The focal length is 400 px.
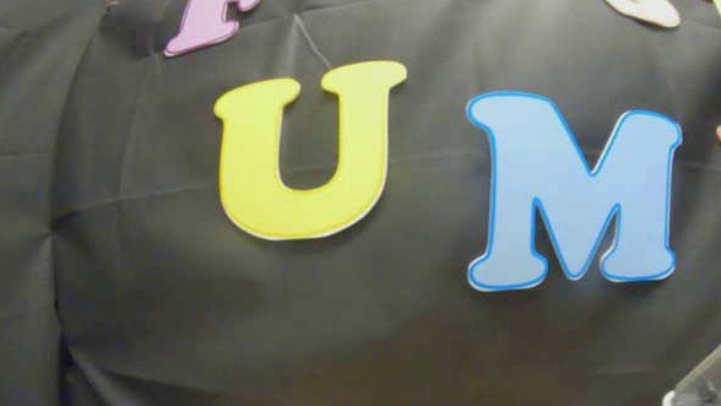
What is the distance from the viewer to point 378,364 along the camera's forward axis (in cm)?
55.8

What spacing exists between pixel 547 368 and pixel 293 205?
1.614 ft

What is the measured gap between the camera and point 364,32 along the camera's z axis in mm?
657

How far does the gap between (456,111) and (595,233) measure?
0.300 metres

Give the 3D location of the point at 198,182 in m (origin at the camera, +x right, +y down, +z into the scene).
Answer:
(-0.293, -0.057, 0.675)

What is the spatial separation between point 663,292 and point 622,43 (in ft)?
1.676

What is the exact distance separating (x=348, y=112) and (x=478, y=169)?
22.8 cm

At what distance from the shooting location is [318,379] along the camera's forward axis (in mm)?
577

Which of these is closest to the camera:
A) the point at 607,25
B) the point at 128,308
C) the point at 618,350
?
the point at 618,350

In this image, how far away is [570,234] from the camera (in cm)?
51.8

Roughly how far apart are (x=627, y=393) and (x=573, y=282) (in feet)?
0.799

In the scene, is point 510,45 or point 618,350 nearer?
point 618,350

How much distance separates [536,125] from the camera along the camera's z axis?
0.554 m

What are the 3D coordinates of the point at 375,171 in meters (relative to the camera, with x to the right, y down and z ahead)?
(0.022, -0.055, 0.595)

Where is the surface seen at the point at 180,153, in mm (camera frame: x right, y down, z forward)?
(-341, -124, 697)

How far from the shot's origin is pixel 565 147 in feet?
1.763

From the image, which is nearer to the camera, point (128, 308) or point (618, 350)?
point (618, 350)

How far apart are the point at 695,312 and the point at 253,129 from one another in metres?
0.826

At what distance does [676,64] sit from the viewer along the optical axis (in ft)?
1.711

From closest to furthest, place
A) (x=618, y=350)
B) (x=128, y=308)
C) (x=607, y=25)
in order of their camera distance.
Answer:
(x=618, y=350) → (x=607, y=25) → (x=128, y=308)

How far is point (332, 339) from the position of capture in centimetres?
57.9

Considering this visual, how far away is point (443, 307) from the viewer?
1.798ft

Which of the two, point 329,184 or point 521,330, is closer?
point 521,330
